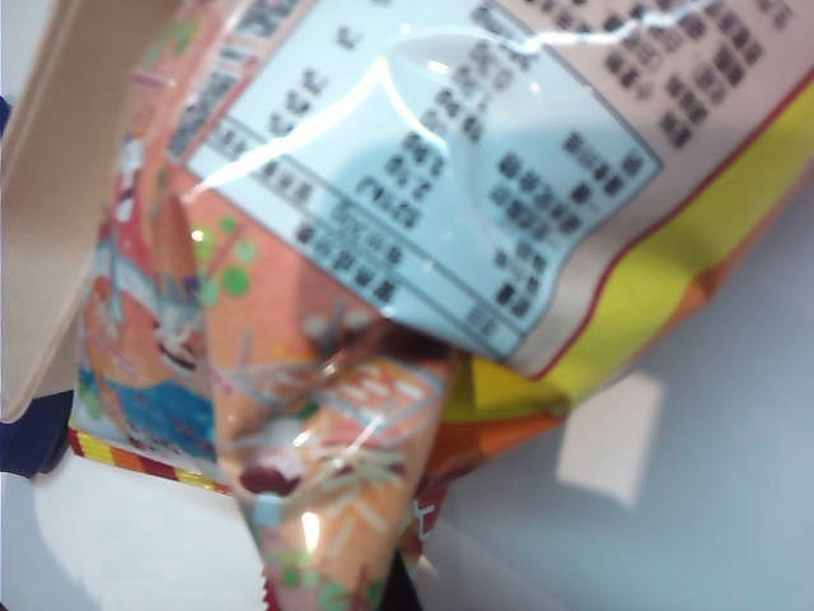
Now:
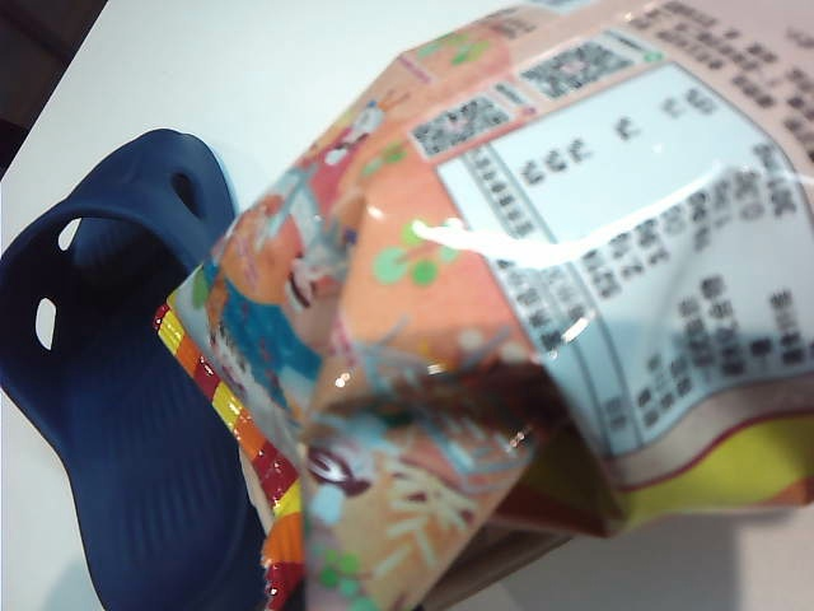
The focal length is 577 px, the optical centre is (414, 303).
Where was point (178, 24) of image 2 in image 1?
out of view
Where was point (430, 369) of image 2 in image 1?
moved
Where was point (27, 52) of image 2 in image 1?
out of view
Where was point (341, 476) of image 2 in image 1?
moved
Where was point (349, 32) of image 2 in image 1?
out of view
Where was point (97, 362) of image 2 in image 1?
out of view
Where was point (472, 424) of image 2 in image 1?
moved
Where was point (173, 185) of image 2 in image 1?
out of view
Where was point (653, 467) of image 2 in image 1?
moved
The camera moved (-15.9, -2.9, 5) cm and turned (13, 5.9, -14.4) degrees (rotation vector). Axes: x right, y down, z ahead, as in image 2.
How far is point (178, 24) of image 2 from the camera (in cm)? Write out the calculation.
Match in image 1: out of view, so can't triangulate
Depth ≈ 46.1 cm
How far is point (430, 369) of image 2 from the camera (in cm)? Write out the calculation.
Match in image 1: it moved, so can't triangulate
Depth ≈ 6.5 cm
